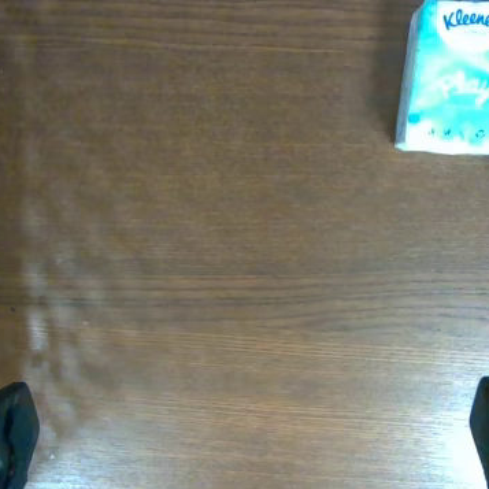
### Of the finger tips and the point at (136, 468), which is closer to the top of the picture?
The finger tips

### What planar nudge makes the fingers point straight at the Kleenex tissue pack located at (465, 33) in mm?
Right by 106 millimeters, then up by 71 millimeters

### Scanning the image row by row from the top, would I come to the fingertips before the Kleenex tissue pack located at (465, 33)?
No

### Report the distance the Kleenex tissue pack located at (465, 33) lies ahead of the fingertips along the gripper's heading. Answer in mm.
180 millimeters

